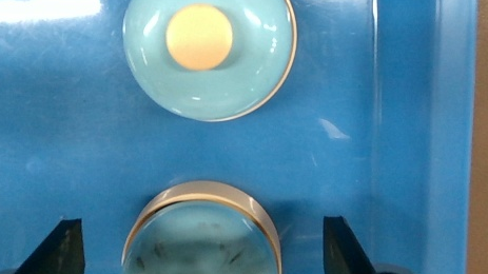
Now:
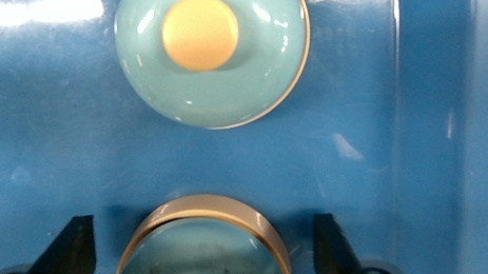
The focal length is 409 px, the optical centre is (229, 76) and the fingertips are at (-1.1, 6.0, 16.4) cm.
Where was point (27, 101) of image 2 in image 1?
[42, 97]
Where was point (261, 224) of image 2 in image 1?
[254, 207]
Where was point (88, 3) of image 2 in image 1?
[96, 8]
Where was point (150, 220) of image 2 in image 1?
[154, 203]
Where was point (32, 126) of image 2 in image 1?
[45, 120]
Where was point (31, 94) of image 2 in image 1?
[44, 90]
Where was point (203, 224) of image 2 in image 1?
[202, 206]
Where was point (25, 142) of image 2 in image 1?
[40, 134]
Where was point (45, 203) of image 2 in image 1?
[58, 190]
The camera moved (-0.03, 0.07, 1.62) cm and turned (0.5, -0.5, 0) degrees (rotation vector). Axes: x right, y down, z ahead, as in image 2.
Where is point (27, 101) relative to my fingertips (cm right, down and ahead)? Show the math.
Same point in image 1: (42, 97)
Lens distortion: small
Without the rotation = (42, 97) rotated by (-0.5, 0.5, 0) degrees = (46, 100)
Parallax in x = 46 - 27 = 19 px
Pixels from centre = 46 - 229 = -183 px
Depth = (focal length · move right - pixels from centre · move ahead) / parallax = (409 · (-0.03) - (-183) · 1.62) / 19 = (-12.27 - (-296.46)) / 19 = 284.19 / 19 = 15.0 cm
Right of the camera = (x - centre x) · depth / focal length = (27 - 229) · 15.0 / 409 = -7.4 cm
Down from the camera = (y - centre y) · depth / focal length = (101 - 76) · 15.0 / 409 = 0.9 cm
From the fingertips = (right, down, depth) - fingertips = (-7.4, 0.9, 15.0) - (-1.1, 6.0, 16.4) = (-6.3, -5.1, -1.4) cm
Between the fingers? no
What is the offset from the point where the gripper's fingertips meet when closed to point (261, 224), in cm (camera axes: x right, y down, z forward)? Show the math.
Same point in image 1: (254, 207)
Lens distortion: small
Without the rotation = (254, 207) rotated by (-0.5, 0.5, 0) degrees = (258, 211)
Parallax in y = 211 - 224 = -13 px
Pixels from centre = 211 - 76 = 135 px
Depth = (focal length · move down - pixels from centre · move ahead) / parallax = (409 · 0.07 - 135 · 1.62) / (-13) = (28.63 - 218.7) / (-13) = -190.07 / (-13) = 14.6 cm
Right of the camera = (x - centre x) · depth / focal length = (261 - 229) · 14.6 / 409 = 1.1 cm
Down from the camera = (y - centre y) · depth / focal length = (224 - 76) · 14.6 / 409 = 5.3 cm
From the fingertips = (right, down, depth) - fingertips = (1.1, 5.3, 14.6) - (-1.1, 6.0, 16.4) = (2.2, -0.7, -1.8) cm
Between the fingers? maybe
